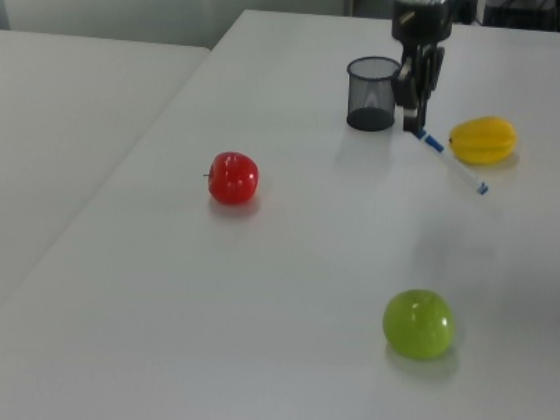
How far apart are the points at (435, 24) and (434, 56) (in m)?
0.062
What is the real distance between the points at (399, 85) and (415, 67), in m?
0.030
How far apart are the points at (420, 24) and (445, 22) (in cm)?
3.3
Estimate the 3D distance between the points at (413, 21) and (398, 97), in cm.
9.9
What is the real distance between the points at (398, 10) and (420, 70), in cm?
8.3
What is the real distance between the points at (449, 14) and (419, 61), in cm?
6.7
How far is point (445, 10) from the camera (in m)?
1.042
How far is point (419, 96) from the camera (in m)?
1.107
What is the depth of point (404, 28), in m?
1.059
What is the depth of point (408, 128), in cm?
113.8
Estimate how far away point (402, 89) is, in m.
1.083
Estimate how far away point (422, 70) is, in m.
1.089
